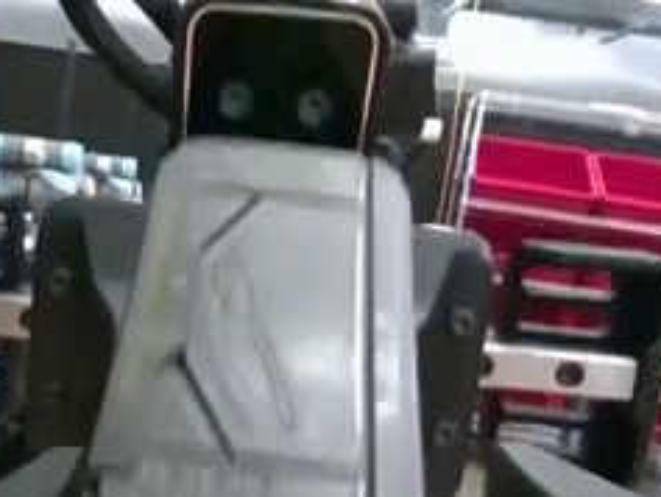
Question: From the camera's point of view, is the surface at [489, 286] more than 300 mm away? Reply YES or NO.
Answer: NO

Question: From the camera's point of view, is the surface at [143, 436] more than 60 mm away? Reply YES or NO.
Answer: YES

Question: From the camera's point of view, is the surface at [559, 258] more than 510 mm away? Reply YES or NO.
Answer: NO

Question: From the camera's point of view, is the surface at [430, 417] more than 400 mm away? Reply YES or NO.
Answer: NO

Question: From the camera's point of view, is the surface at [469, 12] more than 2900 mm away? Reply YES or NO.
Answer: YES

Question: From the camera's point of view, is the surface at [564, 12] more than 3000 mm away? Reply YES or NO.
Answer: YES

